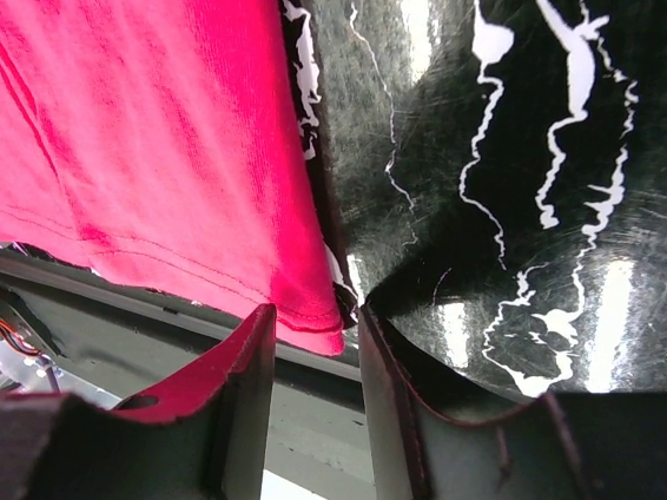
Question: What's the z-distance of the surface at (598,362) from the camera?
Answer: approximately 11.7 centimetres

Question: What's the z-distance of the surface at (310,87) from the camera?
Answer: approximately 10.7 centimetres

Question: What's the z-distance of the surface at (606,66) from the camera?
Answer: approximately 7.7 centimetres

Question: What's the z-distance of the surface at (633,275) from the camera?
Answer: approximately 9.8 centimetres

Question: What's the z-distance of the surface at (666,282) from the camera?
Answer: approximately 9.5 centimetres

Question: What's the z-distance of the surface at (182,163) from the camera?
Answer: approximately 13.0 centimetres

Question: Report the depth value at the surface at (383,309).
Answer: approximately 14.6 centimetres

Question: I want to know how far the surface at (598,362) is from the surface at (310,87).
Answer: approximately 9.9 centimetres

